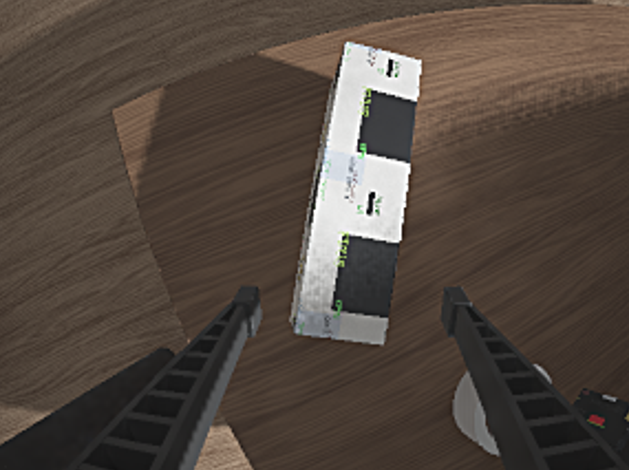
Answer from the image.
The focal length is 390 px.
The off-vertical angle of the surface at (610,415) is 0°.
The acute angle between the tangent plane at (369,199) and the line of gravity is 90°.
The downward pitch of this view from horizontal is 82°.
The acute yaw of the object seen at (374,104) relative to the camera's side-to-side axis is 81°.
